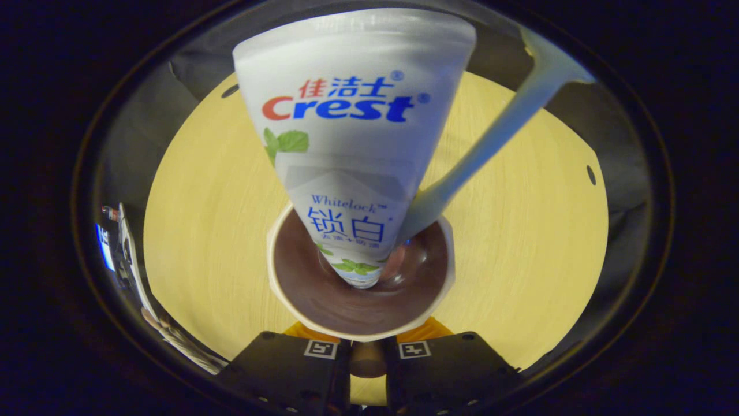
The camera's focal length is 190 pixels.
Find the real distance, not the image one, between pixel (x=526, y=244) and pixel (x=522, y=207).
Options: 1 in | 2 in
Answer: 2 in
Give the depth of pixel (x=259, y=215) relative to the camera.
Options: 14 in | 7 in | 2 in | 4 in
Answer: 7 in
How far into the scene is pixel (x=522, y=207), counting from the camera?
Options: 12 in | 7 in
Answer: 7 in
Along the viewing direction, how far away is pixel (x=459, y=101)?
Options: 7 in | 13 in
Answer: 7 in
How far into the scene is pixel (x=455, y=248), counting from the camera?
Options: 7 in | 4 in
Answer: 7 in
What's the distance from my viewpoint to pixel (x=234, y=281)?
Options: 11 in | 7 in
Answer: 7 in
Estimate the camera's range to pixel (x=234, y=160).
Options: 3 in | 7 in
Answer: 7 in
